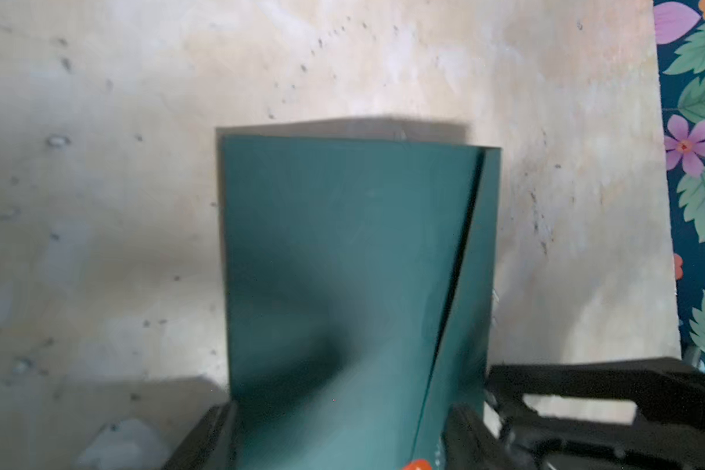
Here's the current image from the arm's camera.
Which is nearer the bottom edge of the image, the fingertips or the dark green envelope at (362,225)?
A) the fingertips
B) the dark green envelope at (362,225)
A
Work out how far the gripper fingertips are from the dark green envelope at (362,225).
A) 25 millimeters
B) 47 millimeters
B
